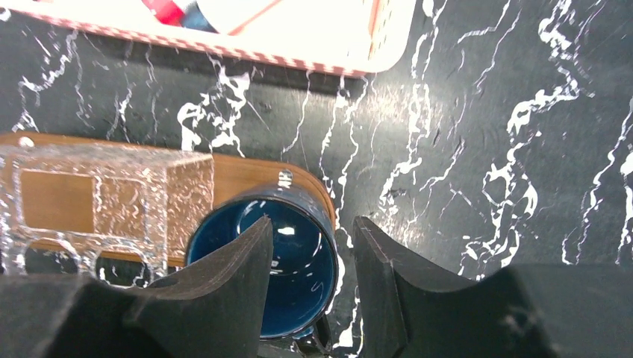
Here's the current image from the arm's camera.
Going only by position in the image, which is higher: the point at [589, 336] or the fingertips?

The fingertips are higher in the image.

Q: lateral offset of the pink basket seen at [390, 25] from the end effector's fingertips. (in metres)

From here, 0.054 m to the right.

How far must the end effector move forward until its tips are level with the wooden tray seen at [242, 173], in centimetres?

Roughly 9.3 cm ahead of the tips.

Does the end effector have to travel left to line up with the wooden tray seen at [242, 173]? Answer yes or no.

Yes.

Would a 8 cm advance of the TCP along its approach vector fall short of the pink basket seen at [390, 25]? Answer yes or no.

Yes.

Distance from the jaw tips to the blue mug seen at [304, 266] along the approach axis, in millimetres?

The blue mug seen at [304, 266]: 32 mm.

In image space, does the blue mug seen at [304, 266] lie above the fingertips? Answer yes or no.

No.

